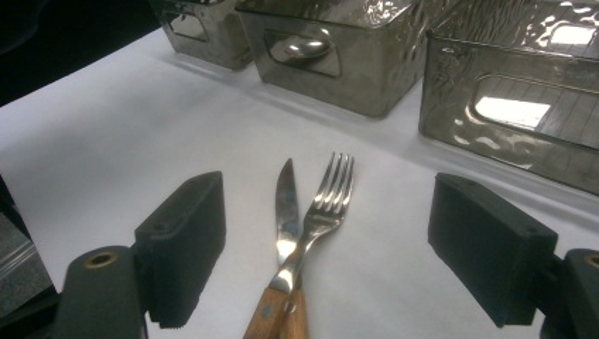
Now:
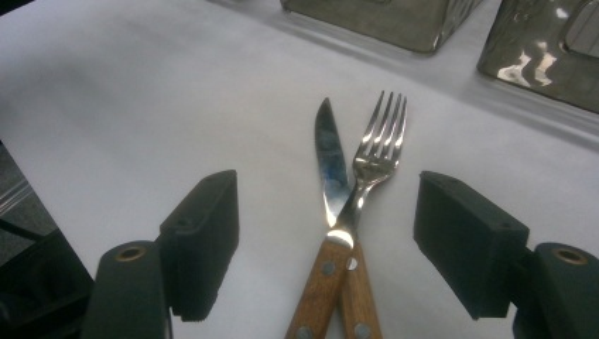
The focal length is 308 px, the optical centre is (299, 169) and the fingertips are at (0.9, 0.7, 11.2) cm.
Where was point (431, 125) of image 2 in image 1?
[376, 180]
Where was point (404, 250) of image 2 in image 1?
[344, 295]
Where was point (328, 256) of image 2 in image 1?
[267, 300]
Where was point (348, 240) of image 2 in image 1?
[288, 286]
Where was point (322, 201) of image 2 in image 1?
[276, 250]
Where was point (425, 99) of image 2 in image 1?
[374, 158]
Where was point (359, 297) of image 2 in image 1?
[295, 337]
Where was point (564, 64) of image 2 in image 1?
[483, 126]
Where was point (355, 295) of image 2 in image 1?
[291, 336]
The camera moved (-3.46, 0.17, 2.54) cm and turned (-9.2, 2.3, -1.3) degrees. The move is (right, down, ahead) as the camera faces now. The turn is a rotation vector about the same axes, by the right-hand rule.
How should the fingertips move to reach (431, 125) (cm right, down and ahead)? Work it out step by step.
Match in image 1: (376, 180)
Lens distortion: small
Corrected for the turn = (376, 180) rotated by (9.2, -2.3, 1.3) degrees = (364, 132)
Parallax in x = 364 - 431 = -67 px
Pixels from centre = 364 - 299 = 65 px
Depth = (focal length * move right - pixels from centre * move ahead) / parallax = (308 * (-3.46) - 65 * 2.54) / (-67) = (-1065.68 - 165.1) / (-67) = -1230.78 / (-67) = 18.4 cm
Right of the camera = (x - centre x) * depth / focal length = (431 - 299) * 18.4 / 308 = 7.9 cm
Down from the camera = (y - centre y) * depth / focal length = (125 - 169) * 18.4 / 308 = -2.6 cm
Offset = (right, down, depth) - fingertips = (7.9, -2.6, 18.4) - (0.9, 0.7, 11.2) = (7.0, -3.3, 7.2) cm
Is that point where the fingertips would close? no
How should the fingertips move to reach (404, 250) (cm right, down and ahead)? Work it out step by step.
Match in image 1: (344, 295)
Lens distortion: small
Corrected for the turn = (344, 295) rotated by (9.2, -2.3, 1.3) degrees = (327, 241)
Parallax in x = 327 - 404 = -77 px
Pixels from centre = 327 - 299 = 28 px
Depth = (focal length * move right - pixels from centre * move ahead) / parallax = (308 * (-3.46) - 28 * 2.54) / (-77) = (-1065.68 - 71.12) / (-77) = -1136.8 / (-77) = 14.8 cm
Right of the camera = (x - centre x) * depth / focal length = (404 - 299) * 14.8 / 308 = 5.0 cm
Down from the camera = (y - centre y) * depth / focal length = (250 - 169) * 14.8 / 308 = 3.9 cm
Offset = (right, down, depth) - fingertips = (5.0, 3.9, 14.8) - (0.9, 0.7, 11.2) = (4.1, 3.2, 3.6) cm
Is that point where the fingertips would close? no
